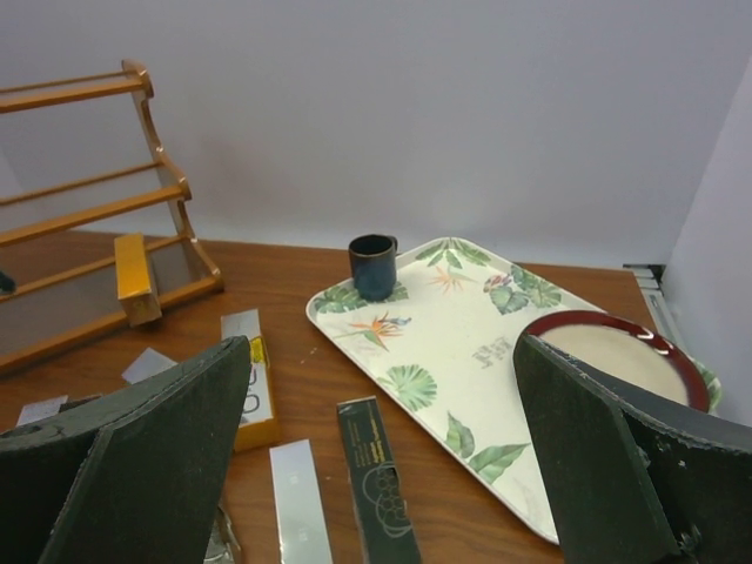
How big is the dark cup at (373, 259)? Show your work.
Actual size ≈ 9.4 cm
Edges: (373, 234), (373, 300)
Size in the image = 300 - 234 = 66 px
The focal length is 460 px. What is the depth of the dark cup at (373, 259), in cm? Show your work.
Depth = focal length · actual size / size in the image = 460 · 9.4 / 66 = 65.5 cm
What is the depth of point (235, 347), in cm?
13.6
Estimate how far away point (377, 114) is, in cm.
68.9
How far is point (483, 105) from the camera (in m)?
0.66
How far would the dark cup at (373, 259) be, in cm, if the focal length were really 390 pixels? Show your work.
Depth = focal length · actual size / size in the image = 390 · 9.4 / 66 = 55.5 cm
